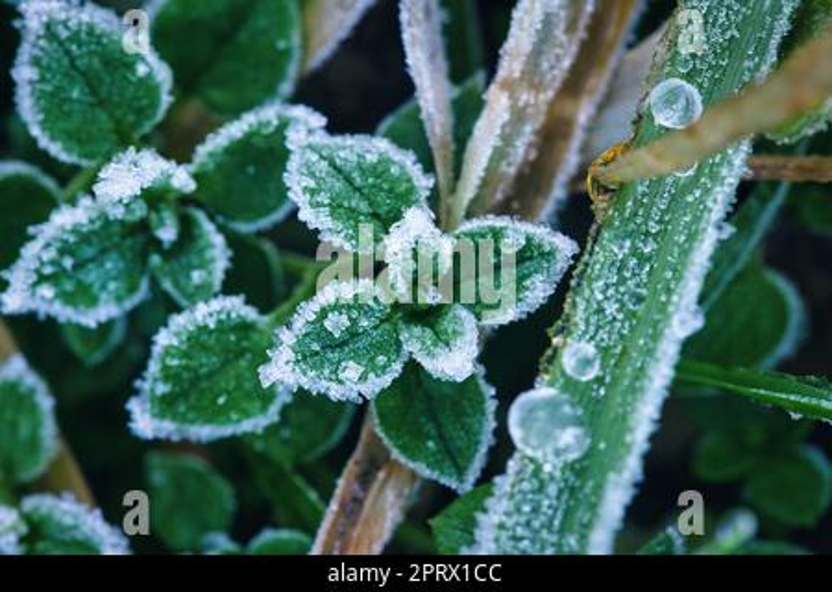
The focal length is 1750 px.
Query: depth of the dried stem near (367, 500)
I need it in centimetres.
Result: 15.6 cm
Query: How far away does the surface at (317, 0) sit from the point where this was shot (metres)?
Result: 0.169 m
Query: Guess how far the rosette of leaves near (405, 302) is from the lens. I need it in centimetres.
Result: 14.2 cm
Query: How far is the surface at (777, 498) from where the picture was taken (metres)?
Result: 0.184 m
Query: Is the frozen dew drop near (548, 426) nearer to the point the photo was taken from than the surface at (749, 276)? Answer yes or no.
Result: Yes
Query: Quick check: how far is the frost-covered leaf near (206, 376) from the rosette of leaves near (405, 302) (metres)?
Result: 0.020 m
